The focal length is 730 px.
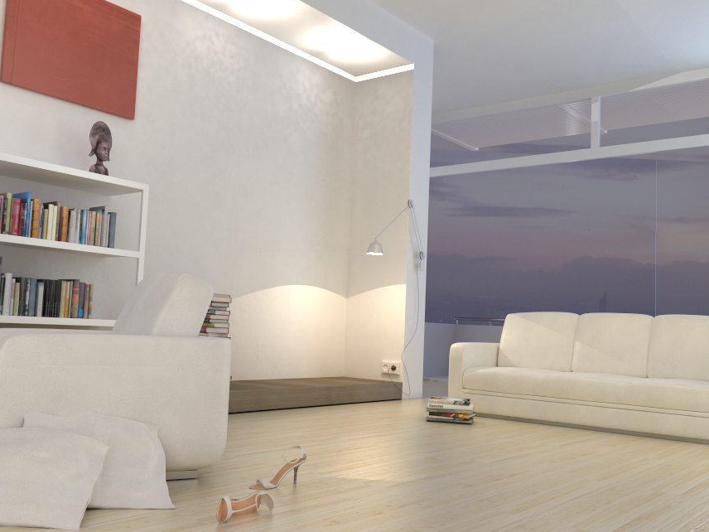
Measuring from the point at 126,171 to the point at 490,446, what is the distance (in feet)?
10.5

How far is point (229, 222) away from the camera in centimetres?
615

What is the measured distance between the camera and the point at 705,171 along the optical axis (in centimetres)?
793

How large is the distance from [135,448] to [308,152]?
4681 millimetres

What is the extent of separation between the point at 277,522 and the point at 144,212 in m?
3.04

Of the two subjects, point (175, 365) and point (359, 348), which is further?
point (359, 348)

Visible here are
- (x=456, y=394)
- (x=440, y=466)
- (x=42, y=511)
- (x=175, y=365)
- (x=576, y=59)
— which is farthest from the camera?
(x=576, y=59)

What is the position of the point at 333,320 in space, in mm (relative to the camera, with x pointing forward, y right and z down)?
(7231, -209, 534)

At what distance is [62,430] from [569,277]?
12037 mm

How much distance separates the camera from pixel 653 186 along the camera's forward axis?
1374 centimetres

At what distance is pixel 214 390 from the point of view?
2933 millimetres

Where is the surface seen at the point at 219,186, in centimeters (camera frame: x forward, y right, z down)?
(608, -112, -67)

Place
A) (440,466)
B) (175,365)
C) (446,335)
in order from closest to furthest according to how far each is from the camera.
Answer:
(175,365)
(440,466)
(446,335)

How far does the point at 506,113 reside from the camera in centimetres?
957

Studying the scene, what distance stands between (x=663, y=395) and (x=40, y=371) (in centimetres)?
400

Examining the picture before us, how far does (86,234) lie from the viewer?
15.2 ft

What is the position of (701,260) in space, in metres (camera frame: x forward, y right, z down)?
(7.88, 3.65, -0.06)

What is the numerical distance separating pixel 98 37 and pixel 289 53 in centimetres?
208

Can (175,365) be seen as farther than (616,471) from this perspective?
No

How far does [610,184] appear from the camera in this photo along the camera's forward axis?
13.7 metres

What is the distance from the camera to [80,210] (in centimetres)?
462

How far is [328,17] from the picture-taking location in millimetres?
6176

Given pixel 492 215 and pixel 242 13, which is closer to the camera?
pixel 242 13
